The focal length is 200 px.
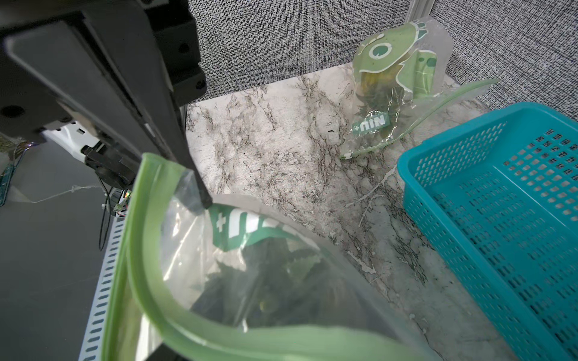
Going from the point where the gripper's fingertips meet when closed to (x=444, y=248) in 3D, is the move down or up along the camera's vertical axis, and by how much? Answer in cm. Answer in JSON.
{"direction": "down", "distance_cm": 4.9}

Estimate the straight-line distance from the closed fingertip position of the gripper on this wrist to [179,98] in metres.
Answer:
0.125

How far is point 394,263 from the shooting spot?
0.323 m

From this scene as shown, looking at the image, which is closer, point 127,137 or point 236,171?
point 127,137

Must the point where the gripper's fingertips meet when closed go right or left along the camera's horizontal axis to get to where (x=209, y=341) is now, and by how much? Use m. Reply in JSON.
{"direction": "left", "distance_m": 0.021}

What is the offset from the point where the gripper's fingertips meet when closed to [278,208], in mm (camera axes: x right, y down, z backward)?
(-8, 11, -301)

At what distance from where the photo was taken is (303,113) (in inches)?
20.93

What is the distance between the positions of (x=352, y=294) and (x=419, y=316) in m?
0.300

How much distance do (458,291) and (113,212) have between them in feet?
2.093

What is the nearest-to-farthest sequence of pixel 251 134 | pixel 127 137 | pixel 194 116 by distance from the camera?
pixel 127 137 → pixel 251 134 → pixel 194 116

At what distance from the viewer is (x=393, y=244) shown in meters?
0.337

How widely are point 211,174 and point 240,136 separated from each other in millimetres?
119

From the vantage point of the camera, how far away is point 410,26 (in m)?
0.420

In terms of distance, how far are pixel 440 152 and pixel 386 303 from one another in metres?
0.231

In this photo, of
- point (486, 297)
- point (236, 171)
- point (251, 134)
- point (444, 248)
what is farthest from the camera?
point (251, 134)

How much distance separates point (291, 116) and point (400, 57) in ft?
0.851

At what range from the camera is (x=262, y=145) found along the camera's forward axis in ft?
1.604

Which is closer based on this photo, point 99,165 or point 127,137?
point 127,137

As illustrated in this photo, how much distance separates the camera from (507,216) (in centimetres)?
33.5

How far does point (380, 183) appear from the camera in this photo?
40.0 centimetres

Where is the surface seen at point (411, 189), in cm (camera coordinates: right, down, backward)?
(17.9, 1.8, -27.7)

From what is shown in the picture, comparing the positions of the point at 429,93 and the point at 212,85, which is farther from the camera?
the point at 212,85

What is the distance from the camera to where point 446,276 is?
30.4cm

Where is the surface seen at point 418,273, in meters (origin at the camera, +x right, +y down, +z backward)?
(0.212, 0.141, -0.312)

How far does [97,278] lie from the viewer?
36.6cm

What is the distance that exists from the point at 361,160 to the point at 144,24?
1.368 ft

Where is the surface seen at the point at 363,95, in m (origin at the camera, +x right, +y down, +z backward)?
(0.178, -0.163, -0.440)
